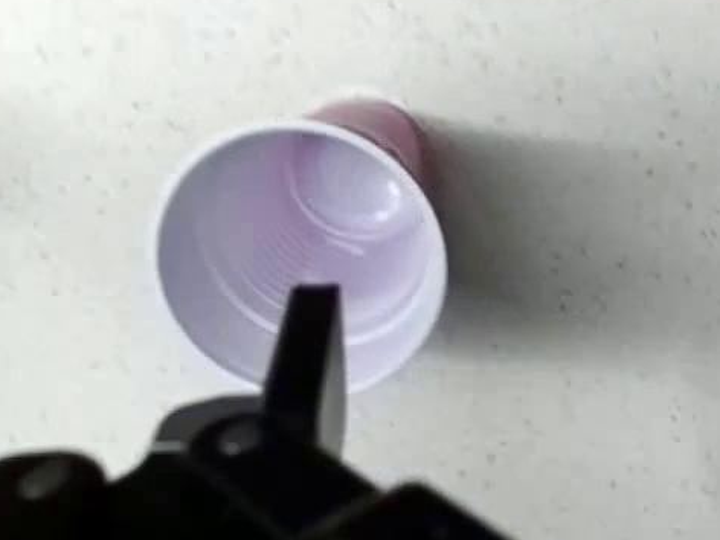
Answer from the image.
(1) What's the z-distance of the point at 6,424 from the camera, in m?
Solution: Depth: 0.520 m.
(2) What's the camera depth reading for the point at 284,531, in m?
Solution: It's 0.098 m away.
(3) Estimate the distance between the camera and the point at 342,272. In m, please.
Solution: I'd say 0.430 m.
